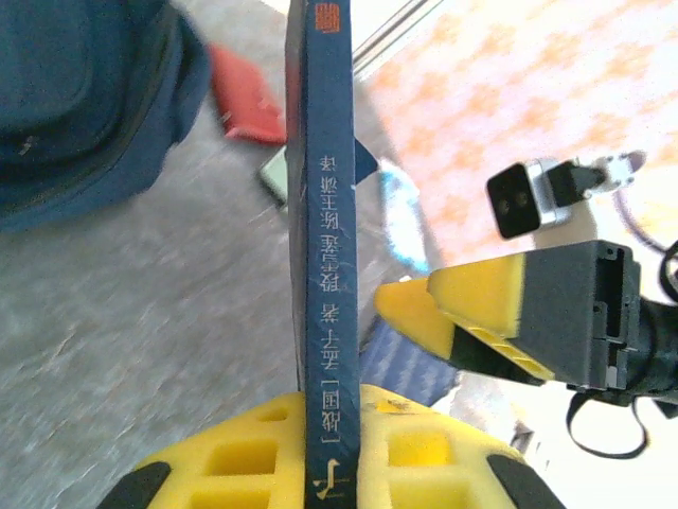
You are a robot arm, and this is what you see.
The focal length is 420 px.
From the viewpoint of this photo, the point at (77, 452) is 209 mm away.
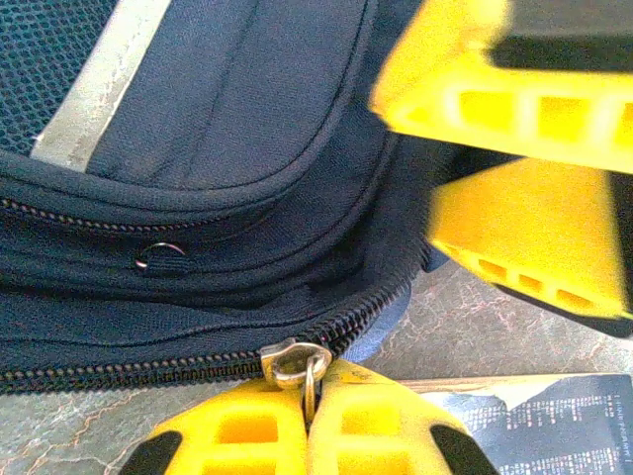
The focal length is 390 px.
From the viewpoint of this photo, the point at (311, 135) is 132 mm away.
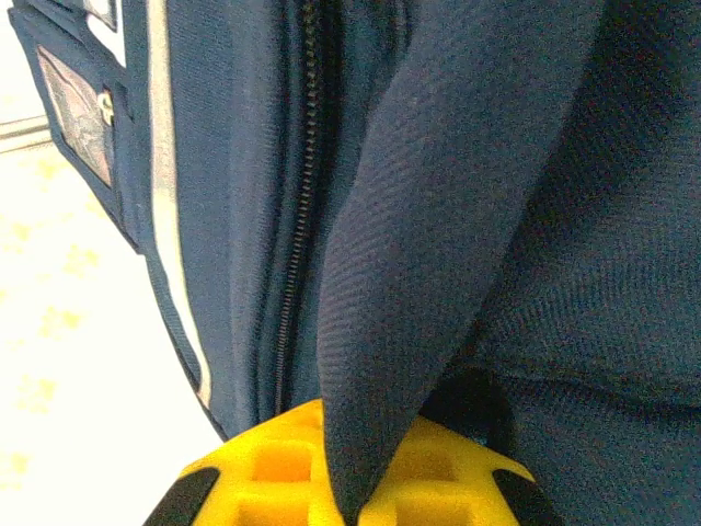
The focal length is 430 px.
From the viewpoint of this photo, the point at (92, 441) is 592 mm away.
